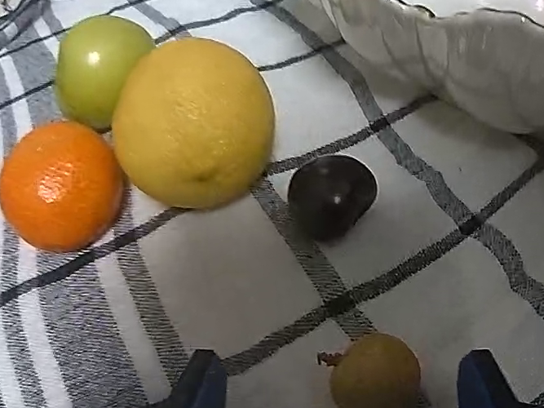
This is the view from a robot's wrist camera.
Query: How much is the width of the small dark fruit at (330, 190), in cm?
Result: 2.8 centimetres.
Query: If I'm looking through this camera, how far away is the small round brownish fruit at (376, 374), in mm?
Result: 119 millimetres.
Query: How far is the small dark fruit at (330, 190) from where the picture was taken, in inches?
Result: 6.1 inches.
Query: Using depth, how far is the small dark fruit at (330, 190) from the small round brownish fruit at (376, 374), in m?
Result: 0.060 metres.
